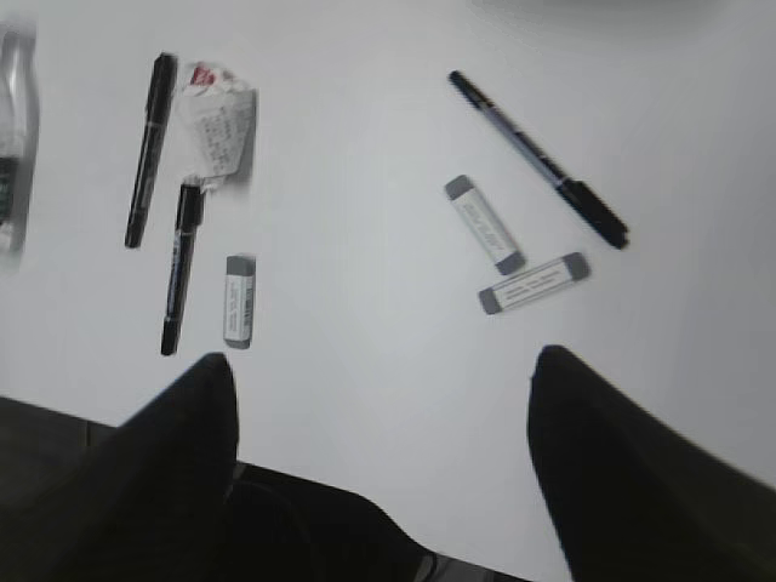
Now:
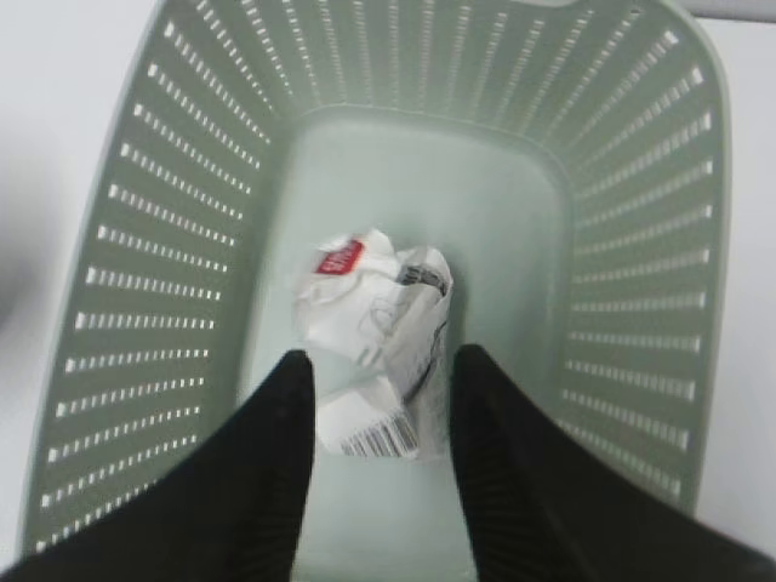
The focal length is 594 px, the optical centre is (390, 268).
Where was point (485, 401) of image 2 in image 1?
on the gripper
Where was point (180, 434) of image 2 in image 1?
out of view
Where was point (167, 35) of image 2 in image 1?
out of view
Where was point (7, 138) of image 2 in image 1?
out of view
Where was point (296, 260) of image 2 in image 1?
out of view
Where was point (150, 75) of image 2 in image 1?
out of view
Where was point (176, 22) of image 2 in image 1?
out of view
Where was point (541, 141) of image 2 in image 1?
out of view
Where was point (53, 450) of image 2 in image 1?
out of view
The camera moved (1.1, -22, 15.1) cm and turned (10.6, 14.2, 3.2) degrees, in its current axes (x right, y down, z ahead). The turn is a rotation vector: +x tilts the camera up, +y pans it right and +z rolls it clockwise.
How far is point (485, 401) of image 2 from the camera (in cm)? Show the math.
Same point in image 1: it moves with the camera, so can't triangulate
Depth by eye ≈ 9.5 cm
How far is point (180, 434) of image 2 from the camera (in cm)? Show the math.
Same point in image 1: out of view, so can't triangulate
Depth by eye ≈ 19.9 cm
